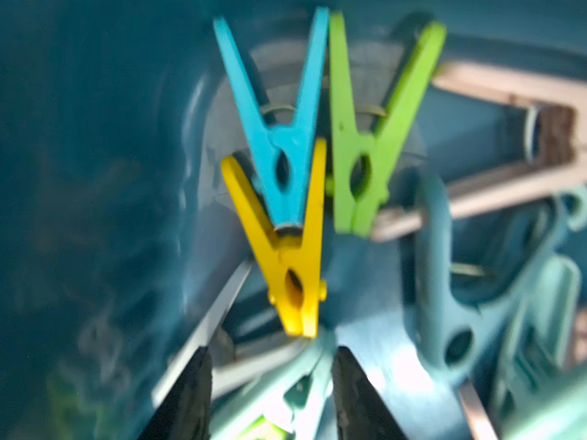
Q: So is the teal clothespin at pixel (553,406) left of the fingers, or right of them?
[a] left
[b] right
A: b
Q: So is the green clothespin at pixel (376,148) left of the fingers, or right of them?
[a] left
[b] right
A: b
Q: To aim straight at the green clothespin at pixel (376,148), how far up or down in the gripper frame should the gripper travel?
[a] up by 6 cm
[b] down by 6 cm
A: a
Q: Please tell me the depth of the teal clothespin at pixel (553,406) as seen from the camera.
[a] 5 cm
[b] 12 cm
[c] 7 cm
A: c
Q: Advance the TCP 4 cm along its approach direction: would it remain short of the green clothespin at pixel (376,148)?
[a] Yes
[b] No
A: b
